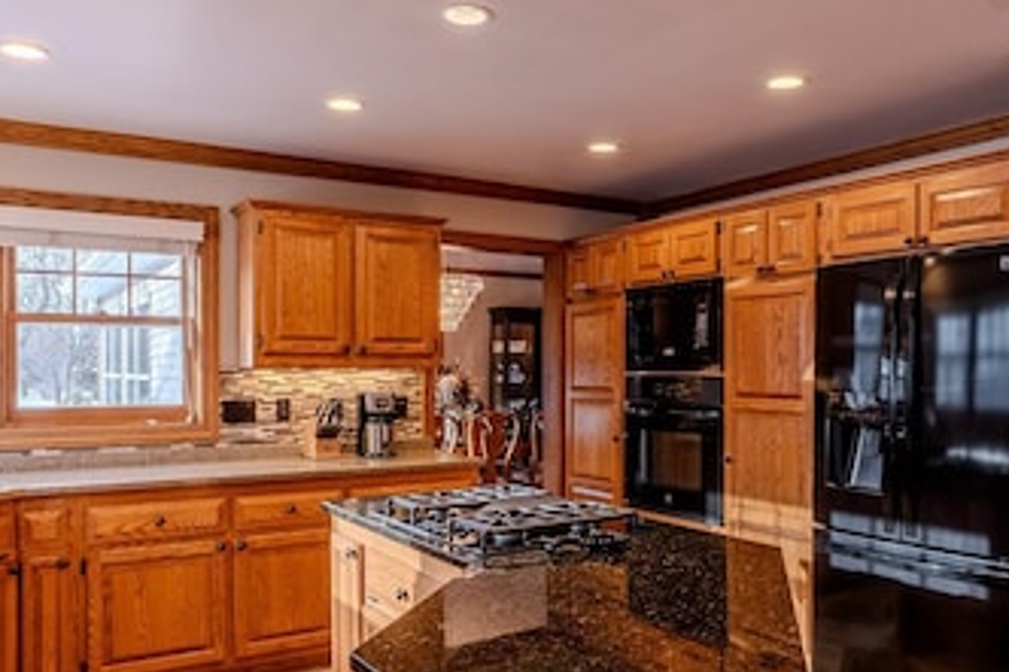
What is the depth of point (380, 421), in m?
4.71
